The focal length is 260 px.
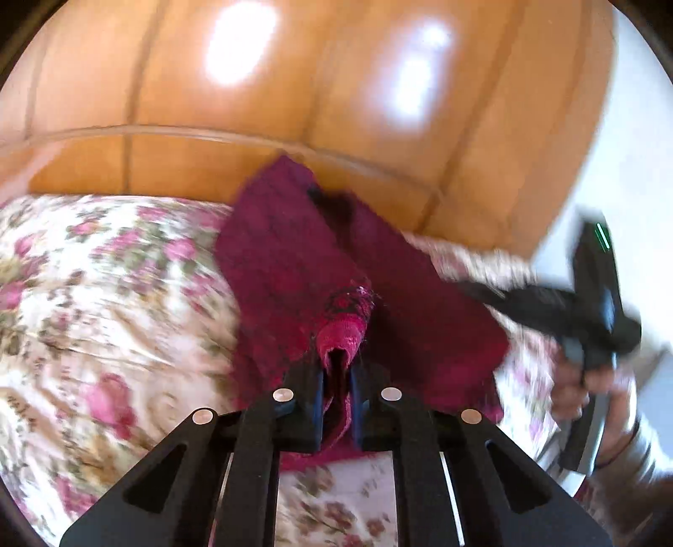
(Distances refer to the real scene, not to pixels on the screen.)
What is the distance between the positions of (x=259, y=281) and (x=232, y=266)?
0.052m

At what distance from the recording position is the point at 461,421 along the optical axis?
64mm

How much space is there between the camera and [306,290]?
0.259 meters

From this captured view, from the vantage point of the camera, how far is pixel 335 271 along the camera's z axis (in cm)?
27.2

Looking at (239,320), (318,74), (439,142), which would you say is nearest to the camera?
(239,320)

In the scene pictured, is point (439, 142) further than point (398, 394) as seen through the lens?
Yes

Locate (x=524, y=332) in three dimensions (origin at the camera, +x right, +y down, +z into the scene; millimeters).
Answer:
(479, 126, 524)

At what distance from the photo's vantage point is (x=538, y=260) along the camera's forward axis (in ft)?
3.299

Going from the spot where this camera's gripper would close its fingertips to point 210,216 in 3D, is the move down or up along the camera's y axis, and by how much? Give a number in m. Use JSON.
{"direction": "up", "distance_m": 0.155}

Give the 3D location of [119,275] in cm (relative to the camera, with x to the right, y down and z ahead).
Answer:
(-28.4, -1.0, 25.2)

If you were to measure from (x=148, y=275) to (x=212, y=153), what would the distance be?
1.034ft

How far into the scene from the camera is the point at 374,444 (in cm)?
6.8

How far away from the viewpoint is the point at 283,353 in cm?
22.2

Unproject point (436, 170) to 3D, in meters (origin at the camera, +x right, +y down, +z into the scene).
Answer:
(0.264, -0.296, 0.602)

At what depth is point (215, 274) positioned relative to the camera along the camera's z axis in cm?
32.5

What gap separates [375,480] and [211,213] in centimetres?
47.3

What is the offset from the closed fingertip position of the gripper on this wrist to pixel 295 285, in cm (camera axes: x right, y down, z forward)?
(-4.1, -3.2, 13.1)

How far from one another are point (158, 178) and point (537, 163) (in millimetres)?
1139

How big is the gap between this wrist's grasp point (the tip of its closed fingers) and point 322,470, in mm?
134

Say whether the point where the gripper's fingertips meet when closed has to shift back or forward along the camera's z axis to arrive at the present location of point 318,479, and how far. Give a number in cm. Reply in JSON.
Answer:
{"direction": "forward", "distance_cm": 4.0}

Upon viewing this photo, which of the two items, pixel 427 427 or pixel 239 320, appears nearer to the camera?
pixel 427 427

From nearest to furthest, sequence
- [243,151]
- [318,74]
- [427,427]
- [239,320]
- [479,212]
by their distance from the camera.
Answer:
[427,427], [239,320], [318,74], [243,151], [479,212]

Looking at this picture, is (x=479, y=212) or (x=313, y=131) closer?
(x=313, y=131)

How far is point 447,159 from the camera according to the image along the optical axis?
23.03 inches

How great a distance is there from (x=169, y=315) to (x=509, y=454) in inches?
12.34

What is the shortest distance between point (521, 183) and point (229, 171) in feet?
2.959

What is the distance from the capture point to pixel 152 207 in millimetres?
371
